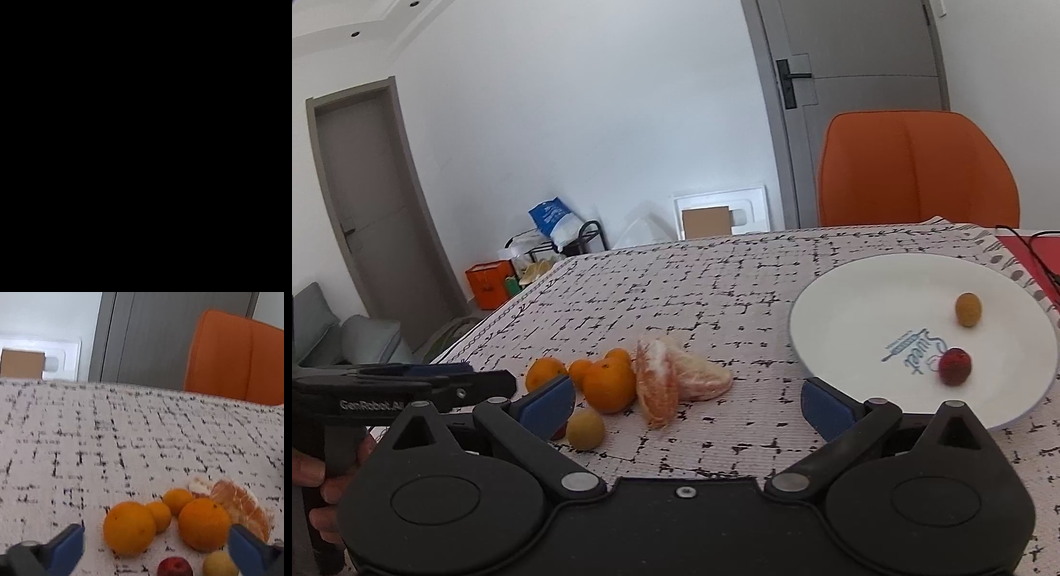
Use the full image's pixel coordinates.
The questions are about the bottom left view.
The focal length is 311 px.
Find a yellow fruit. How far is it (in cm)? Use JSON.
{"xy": [220, 570], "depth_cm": 20.0}
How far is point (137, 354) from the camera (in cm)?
167.3
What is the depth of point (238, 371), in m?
0.832
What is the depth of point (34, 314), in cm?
142.7
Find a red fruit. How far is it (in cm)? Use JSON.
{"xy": [175, 573], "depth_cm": 19.3}
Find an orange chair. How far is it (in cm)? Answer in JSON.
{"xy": [249, 361], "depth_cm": 85.1}
